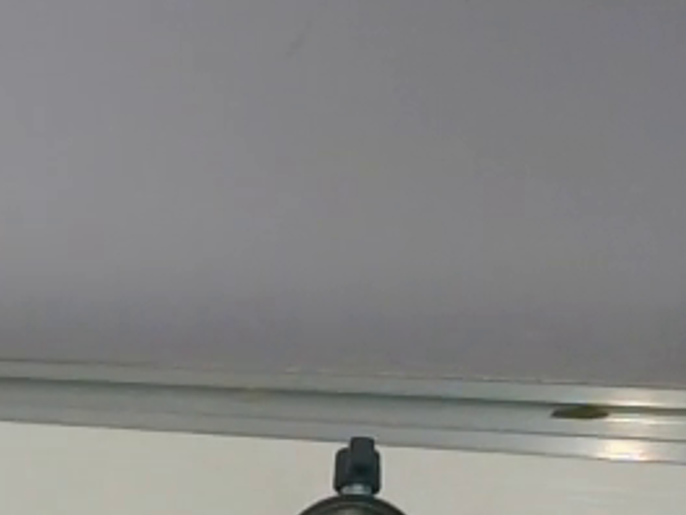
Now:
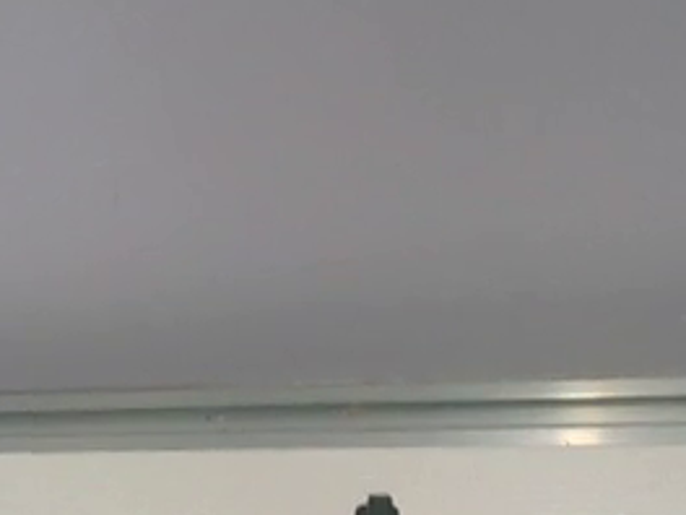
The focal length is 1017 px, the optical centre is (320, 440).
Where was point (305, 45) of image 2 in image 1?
[138, 105]
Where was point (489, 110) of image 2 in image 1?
[305, 161]
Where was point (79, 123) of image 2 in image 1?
out of view
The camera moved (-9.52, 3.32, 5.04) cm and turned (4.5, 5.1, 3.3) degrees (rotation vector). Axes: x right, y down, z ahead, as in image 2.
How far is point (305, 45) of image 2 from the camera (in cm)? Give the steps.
Same point in image 1: (138, 105)
Lens distortion: small
Corrected for the turn = (138, 105) rotated by (-4.5, -5.1, -3.3) degrees = (31, 199)
Parallax in x = 31 - 305 = -274 px
Pixels from centre = 31 - 320 = -289 px
Depth = (focal length × move right - pixels from centre × move ahead) / parallax = (1017 × (-9.52) - (-289) × 5.04) / (-274) = (-9681.84 - (-1456.56)) / (-274) = -8225.28 / (-274) = 30.0 cm
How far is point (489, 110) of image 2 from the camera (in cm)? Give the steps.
Same point in image 1: (305, 161)
Lens distortion: small
Corrected for the turn = (305, 161) rotated by (-4.5, -5.1, -3.3) degrees = (202, 248)
Parallax in x = 202 - 489 = -287 px
Pixels from centre = 202 - 320 = -118 px
Depth = (focal length × move right - pixels from centre × move ahead) / parallax = (1017 × (-9.52) - (-118) × 5.04) / (-287) = (-9681.84 - (-594.72)) / (-287) = -9087.12 / (-287) = 31.7 cm
